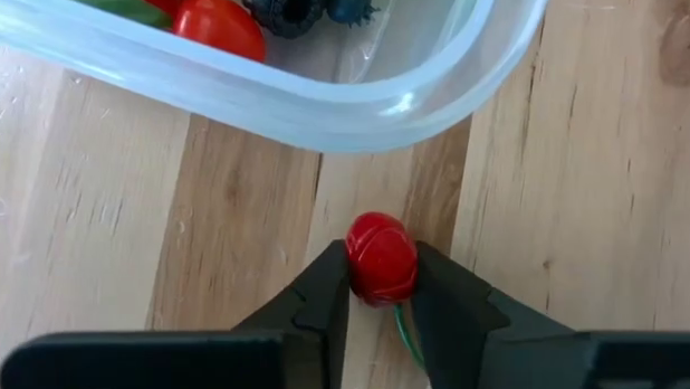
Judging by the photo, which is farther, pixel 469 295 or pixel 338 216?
pixel 338 216

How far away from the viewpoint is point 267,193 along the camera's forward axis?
11.4 centimetres

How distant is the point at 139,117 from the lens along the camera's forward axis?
0.12m

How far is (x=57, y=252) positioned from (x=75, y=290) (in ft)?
0.04

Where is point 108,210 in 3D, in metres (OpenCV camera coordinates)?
(-0.074, 0.005, 0.114)

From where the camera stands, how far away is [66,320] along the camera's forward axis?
0.367ft

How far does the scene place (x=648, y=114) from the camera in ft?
0.38

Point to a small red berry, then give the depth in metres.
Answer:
[382, 258], 0.093 metres

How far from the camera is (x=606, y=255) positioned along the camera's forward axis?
11.2 cm

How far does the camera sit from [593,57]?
0.12 metres

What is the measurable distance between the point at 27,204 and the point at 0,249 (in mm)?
16

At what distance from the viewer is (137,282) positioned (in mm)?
112

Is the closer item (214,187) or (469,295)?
(469,295)

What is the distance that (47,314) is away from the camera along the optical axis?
4.42 inches

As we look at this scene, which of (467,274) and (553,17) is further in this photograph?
(553,17)

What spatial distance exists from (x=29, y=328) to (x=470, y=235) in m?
0.14

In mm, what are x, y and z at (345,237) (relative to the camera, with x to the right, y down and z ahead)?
(0, 13, 112)
